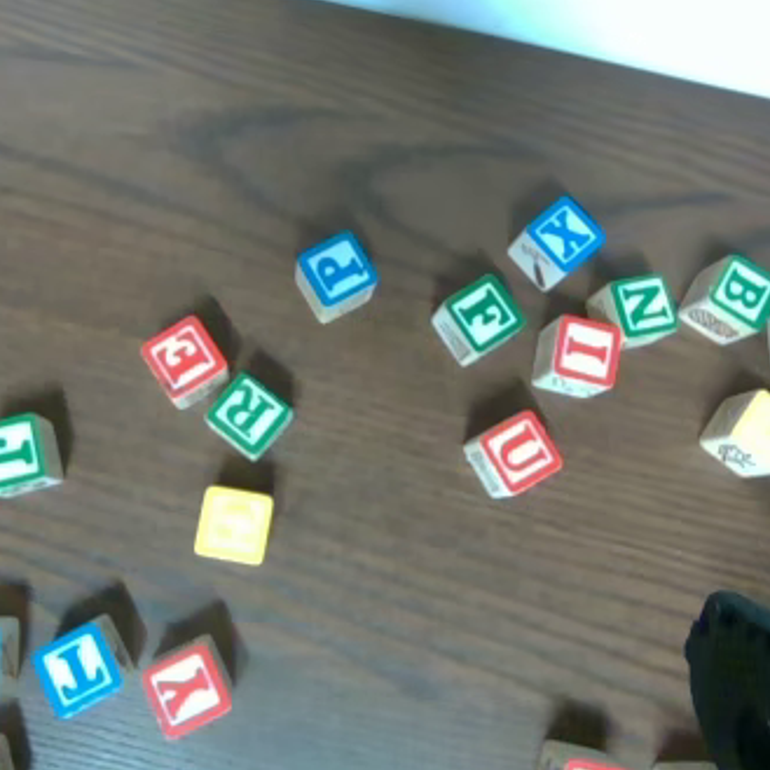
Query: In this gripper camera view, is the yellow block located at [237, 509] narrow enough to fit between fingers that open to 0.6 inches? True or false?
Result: False
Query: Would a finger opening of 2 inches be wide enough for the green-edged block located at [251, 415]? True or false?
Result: True
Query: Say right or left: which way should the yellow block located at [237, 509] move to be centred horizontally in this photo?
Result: Right
